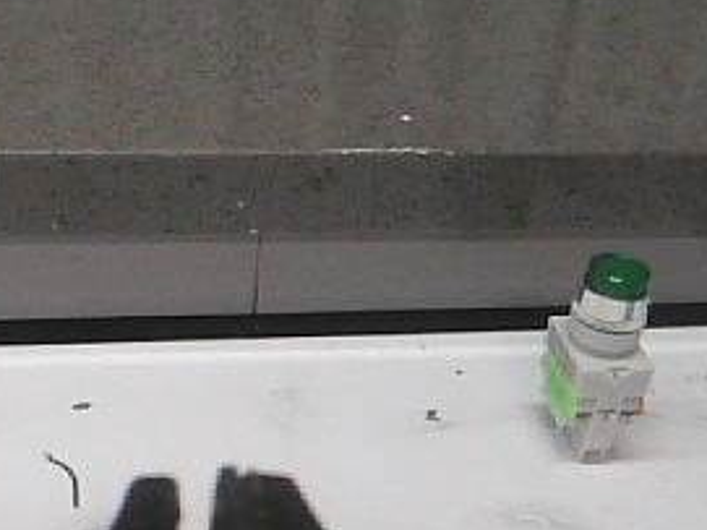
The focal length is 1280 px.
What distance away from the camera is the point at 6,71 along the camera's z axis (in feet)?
1.85

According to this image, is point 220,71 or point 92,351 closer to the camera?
point 92,351

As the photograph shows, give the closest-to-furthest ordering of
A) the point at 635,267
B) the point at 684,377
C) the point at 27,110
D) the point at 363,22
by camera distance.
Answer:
the point at 635,267
the point at 27,110
the point at 684,377
the point at 363,22

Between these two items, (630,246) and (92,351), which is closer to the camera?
(92,351)

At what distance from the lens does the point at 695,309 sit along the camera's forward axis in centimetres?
62.6

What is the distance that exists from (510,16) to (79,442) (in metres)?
0.33

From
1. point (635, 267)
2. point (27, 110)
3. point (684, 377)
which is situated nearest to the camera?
point (635, 267)

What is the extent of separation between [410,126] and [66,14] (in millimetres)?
197

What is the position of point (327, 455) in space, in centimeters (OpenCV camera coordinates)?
(-1.0, 7.6, 50.9)

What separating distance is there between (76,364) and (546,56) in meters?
0.28

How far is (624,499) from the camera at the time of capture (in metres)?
0.51

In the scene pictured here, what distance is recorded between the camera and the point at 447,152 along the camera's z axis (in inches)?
21.14

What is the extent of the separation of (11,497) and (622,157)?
0.940 ft

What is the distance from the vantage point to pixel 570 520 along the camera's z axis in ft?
1.62

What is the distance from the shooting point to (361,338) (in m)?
0.58

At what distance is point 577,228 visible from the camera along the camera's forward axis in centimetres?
56.9

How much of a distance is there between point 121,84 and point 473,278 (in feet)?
0.59

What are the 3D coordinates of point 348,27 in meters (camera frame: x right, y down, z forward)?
(-0.003, -0.119, 0.648)

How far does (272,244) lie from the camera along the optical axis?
1.819 ft

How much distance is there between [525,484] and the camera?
0.51 metres

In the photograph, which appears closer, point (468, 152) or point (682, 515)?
point (682, 515)

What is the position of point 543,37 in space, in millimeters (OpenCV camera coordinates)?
(95, -114, 661)

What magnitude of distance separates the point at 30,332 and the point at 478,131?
21.6cm
